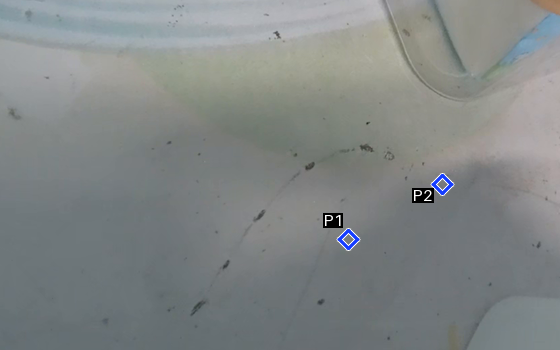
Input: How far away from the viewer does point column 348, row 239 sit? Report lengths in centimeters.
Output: 15.9
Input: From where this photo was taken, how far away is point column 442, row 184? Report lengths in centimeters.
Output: 16.3
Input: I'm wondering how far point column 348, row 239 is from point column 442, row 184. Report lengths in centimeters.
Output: 4.0
